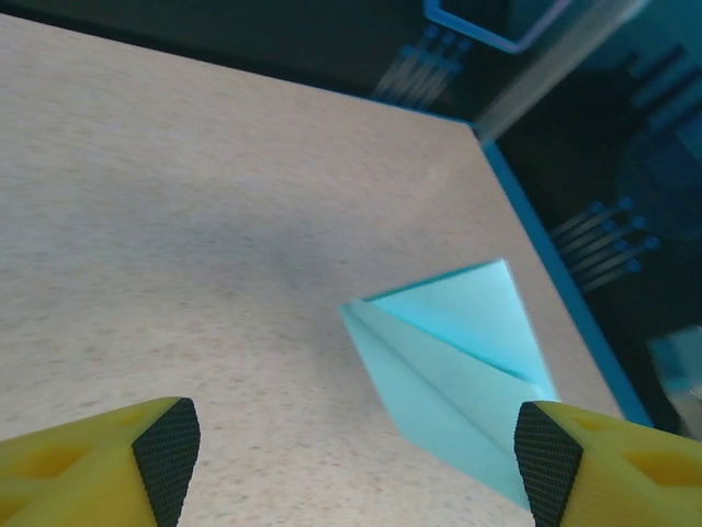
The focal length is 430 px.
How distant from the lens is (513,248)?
68.1cm

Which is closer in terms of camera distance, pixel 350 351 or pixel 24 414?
pixel 24 414

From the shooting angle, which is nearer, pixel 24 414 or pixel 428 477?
pixel 24 414

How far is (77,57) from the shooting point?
430 millimetres

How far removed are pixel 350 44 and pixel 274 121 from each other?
0.171m

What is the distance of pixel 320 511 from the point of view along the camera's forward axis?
33.7cm

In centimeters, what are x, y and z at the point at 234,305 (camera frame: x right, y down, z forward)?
(-10.5, 3.9, 38.6)

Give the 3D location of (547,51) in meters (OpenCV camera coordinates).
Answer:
(0.341, -0.366, 0.732)

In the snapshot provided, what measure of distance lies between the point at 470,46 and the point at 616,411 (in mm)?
593

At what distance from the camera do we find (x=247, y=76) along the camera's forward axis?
0.552 metres

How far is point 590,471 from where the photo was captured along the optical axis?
0.067 m

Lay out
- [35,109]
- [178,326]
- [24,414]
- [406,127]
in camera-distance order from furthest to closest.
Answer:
[406,127]
[35,109]
[178,326]
[24,414]

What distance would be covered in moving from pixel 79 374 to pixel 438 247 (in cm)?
43.2

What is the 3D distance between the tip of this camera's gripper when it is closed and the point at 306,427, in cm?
29.4

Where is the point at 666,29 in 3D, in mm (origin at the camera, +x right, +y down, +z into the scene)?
(466, -345, 626)

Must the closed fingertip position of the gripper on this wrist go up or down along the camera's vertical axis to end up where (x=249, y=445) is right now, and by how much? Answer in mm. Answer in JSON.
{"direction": "down", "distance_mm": 109}

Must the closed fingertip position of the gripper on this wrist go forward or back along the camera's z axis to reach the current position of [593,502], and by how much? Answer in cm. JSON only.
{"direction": "back", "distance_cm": 2.7}

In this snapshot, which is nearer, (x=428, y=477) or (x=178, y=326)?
(x=178, y=326)

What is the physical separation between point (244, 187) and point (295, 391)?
22.1 centimetres

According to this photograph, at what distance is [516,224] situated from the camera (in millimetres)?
723

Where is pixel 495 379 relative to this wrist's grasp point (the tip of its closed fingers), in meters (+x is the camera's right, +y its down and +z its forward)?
(0.069, 0.023, 0.115)

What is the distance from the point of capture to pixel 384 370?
9.60 inches

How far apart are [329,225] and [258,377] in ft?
0.659

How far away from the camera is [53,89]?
39.9cm

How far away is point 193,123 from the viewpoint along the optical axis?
1.532 ft

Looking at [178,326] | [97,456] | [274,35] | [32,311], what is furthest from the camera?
[274,35]

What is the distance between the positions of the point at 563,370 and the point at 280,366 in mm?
420
